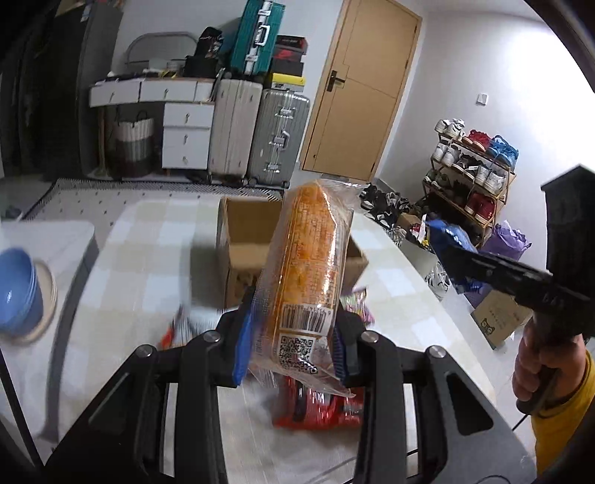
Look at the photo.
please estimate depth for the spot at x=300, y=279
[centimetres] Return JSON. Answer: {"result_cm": 9.4}
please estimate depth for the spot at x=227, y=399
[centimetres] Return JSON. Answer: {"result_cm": 22.3}
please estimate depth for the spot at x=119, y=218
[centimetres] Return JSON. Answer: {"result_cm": 41.3}
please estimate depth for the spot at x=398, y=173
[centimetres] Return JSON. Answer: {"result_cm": 243.3}
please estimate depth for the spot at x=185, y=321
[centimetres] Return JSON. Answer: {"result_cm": 26.4}
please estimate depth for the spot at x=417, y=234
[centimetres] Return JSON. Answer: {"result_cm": 111.9}
